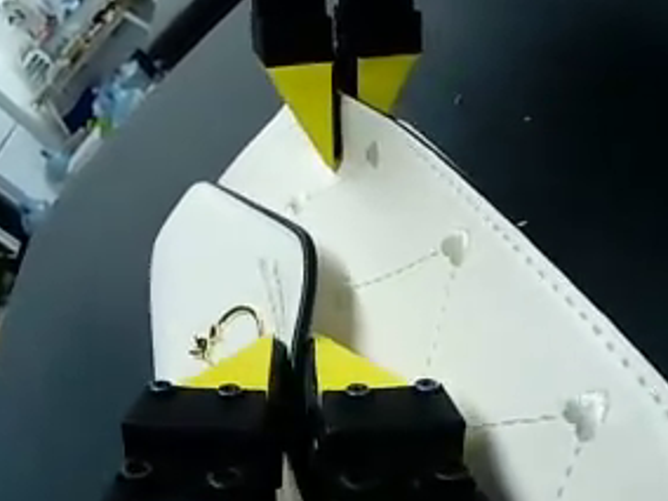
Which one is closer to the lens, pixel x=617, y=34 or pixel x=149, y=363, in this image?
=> pixel x=617, y=34
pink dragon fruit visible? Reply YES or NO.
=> NO
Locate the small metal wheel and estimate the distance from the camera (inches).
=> not visible
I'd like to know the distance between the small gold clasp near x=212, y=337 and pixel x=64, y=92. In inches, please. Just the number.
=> 194
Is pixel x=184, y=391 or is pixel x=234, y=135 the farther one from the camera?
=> pixel x=234, y=135
